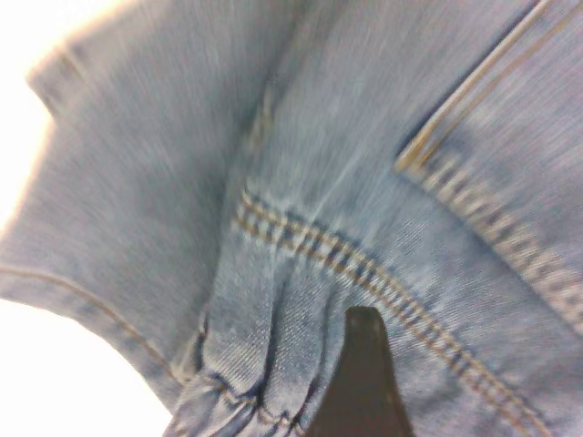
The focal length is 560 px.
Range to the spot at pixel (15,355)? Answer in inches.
around 9.8 in
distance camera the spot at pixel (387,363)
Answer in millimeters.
around 102 mm
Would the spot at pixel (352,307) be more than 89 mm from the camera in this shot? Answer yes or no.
yes
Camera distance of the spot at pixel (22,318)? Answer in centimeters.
around 24.7 cm
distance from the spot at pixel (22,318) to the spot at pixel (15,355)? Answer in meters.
around 0.018 m
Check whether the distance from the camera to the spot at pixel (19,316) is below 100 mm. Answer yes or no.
no
